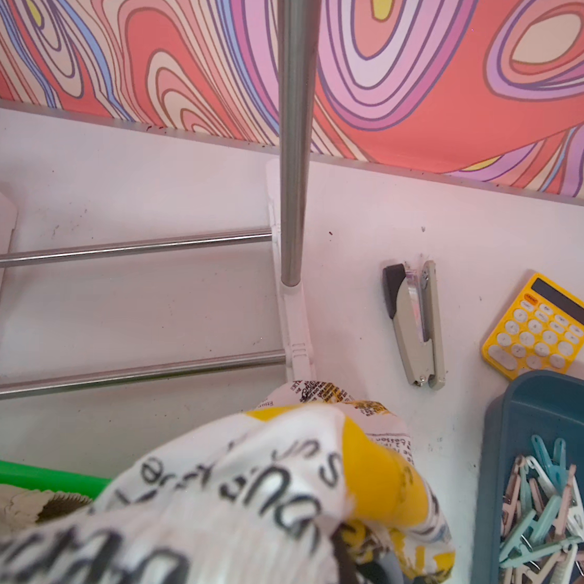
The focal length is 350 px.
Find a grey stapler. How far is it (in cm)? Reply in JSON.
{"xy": [409, 288], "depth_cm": 44.6}
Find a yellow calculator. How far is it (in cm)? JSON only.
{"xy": [541, 334], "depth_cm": 43.6}
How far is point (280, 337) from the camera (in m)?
0.440
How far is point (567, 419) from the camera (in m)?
0.397
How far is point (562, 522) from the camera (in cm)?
34.4
